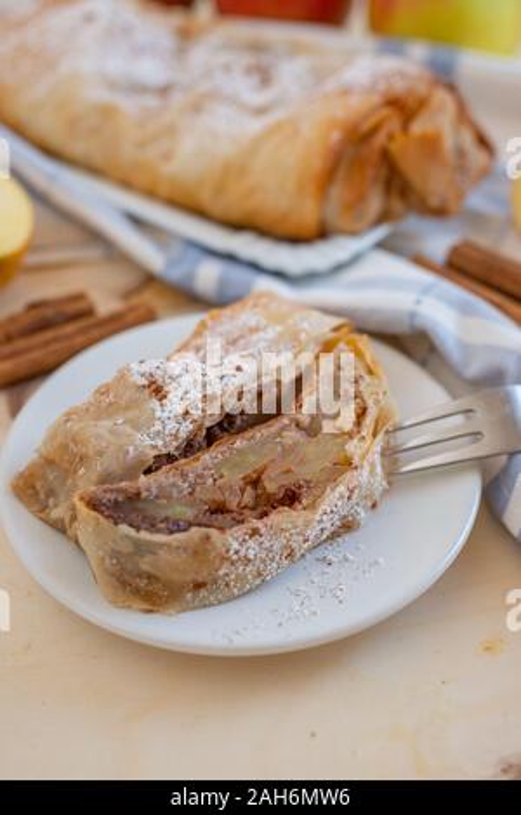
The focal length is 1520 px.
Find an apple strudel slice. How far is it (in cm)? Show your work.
Pixel: (162, 404)
Edge pixels: (23, 501), (311, 310)
Span in pixels = √((311 − 23)² + (501 − 310)²) = 346 px
True span ≈ 12.2 cm
Distance = focal length × true span ÷ span in pixels = 1520 × 12.2 ÷ 346 = 53.6 cm
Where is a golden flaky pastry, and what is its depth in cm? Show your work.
Pixel: (216, 464)
Edge pixels: (70, 534), (382, 374)
Span in pixels = √((382 − 70)² + (534 − 374)²) = 351 px
True span ≈ 12.1 cm
Distance = focal length × true span ÷ span in pixels = 1520 × 12.1 ÷ 351 = 52.4 cm
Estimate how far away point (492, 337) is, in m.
0.62
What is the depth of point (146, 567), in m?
0.49
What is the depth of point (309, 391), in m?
0.55
